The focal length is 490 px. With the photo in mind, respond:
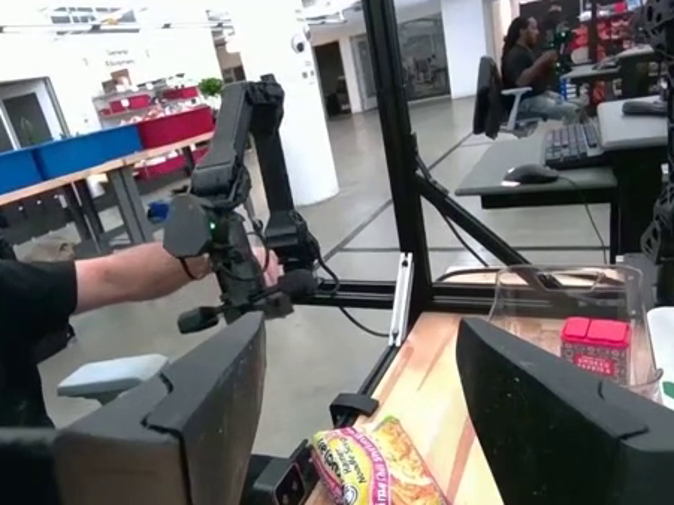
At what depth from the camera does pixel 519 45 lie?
386.7cm

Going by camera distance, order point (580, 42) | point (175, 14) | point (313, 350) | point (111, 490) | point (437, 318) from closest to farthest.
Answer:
point (111, 490) < point (437, 318) < point (313, 350) < point (580, 42) < point (175, 14)

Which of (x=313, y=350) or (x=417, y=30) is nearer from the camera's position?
(x=313, y=350)

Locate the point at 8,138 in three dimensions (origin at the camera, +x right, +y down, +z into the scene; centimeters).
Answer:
(-286.8, -99.6, 409.2)

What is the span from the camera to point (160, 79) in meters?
5.189

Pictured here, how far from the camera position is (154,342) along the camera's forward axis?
267.2cm

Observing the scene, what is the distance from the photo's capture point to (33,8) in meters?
4.350

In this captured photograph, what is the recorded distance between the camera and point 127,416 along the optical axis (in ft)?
0.200

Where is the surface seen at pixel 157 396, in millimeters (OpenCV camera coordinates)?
(-25, 20, 66)

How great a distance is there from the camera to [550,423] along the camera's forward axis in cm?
7.1

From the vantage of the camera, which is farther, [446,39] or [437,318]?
[446,39]

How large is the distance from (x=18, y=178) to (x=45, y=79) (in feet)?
8.815

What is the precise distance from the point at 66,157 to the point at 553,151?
2.477 m

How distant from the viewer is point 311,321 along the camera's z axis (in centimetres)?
261.6

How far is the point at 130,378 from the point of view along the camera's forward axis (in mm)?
814

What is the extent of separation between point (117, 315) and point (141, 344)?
22.19 inches

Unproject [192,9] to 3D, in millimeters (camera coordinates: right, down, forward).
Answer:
(-1629, -2722, 5356)

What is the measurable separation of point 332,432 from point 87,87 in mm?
5264

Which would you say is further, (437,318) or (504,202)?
(504,202)

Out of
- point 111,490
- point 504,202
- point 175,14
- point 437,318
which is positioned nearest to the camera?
point 111,490

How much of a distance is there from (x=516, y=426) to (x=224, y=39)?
6.078 m

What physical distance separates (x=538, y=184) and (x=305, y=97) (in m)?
3.188

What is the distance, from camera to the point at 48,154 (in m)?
2.505
